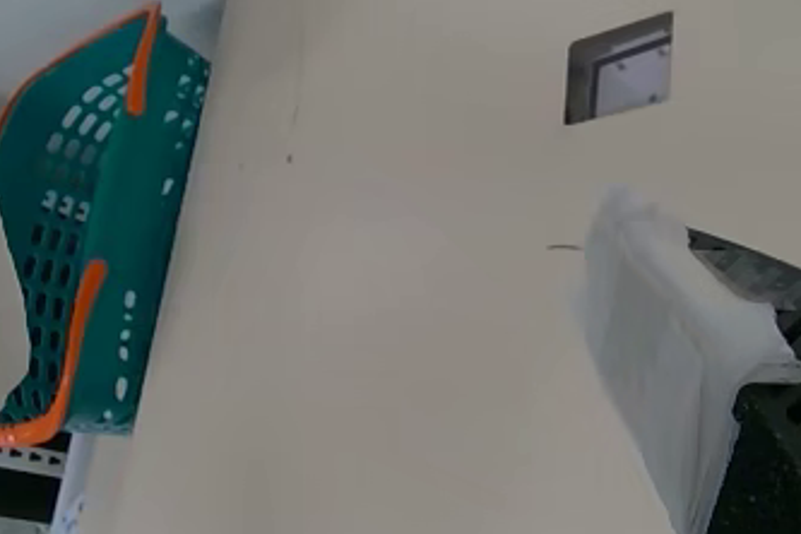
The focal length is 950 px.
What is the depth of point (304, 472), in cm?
56.5
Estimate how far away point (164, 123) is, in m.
0.767
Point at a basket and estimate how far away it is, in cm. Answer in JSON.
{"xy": [109, 200], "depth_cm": 72.0}
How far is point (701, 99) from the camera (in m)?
0.446
